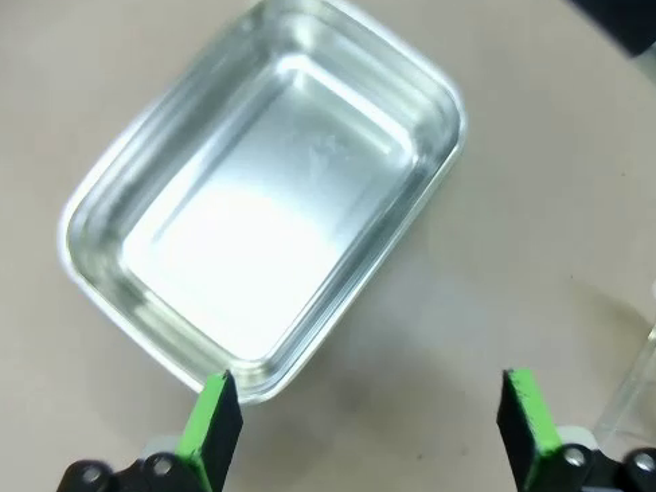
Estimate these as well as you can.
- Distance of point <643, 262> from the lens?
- 28.2 cm.
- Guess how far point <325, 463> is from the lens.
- 24.9 cm.
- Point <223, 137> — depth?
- 26.6 cm.
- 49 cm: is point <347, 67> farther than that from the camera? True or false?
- False.
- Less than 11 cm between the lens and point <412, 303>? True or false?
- False.
